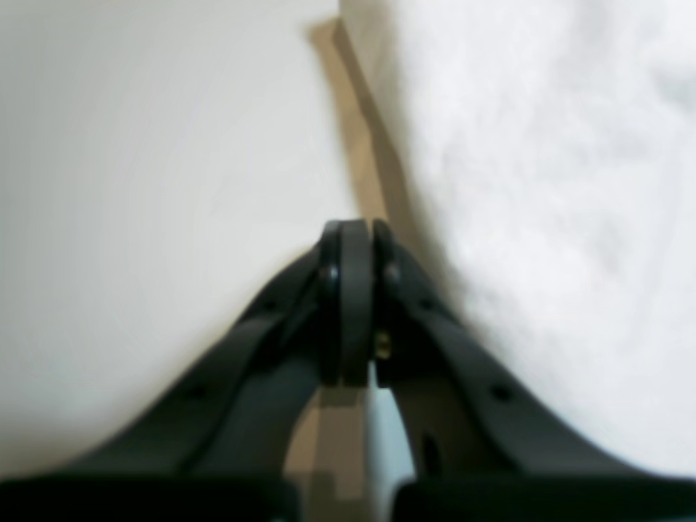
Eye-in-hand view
**Question:** What's the depth to the surface at (x=109, y=425) (inches)? Format: JSON
**Answer:** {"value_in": 4.5}

**Question:** Between the surface at (x=109, y=425) and the surface at (x=218, y=76), how far is it (inches)? Format: JSON
**Answer:** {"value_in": 4.7}

**Question:** What distance separates the surface at (x=218, y=76) from the camera (inches)? Format: JSON
**Answer:** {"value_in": 5.5}

**Question:** the depth at the surface at (x=190, y=29) (inches)? Format: JSON
**Answer:** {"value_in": 5.9}

